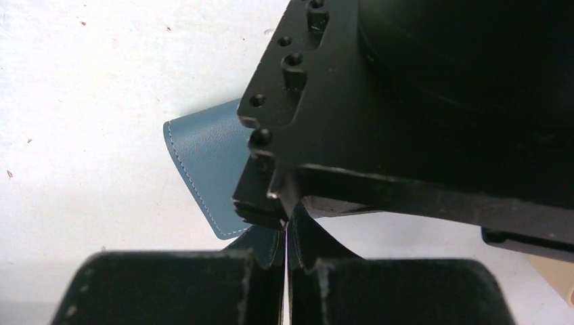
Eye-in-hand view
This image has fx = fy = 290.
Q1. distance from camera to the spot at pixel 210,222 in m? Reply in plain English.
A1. 0.148 m from the camera.

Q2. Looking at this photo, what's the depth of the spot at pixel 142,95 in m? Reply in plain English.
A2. Estimated at 0.135 m.

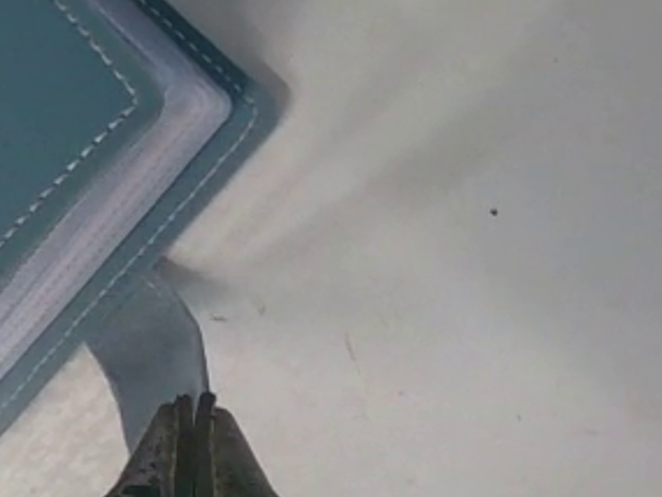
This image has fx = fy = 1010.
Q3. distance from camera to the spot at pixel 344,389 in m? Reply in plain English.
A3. 0.203 m from the camera.

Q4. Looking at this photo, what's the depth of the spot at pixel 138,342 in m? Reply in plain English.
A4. Estimated at 0.196 m.

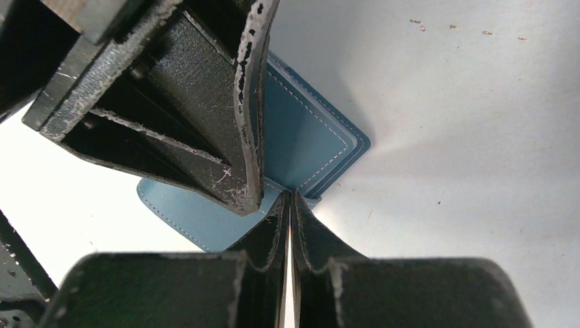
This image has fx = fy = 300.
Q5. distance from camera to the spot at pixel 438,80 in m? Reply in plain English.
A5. 0.138 m from the camera.

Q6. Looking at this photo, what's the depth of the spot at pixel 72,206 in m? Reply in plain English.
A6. Estimated at 0.196 m.

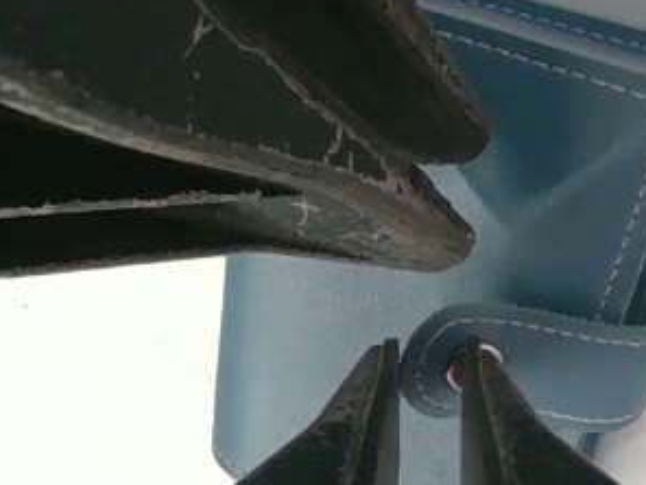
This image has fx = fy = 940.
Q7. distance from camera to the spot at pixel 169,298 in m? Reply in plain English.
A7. 0.217 m from the camera.

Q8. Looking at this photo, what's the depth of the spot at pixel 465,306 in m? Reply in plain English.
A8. Estimated at 0.152 m.

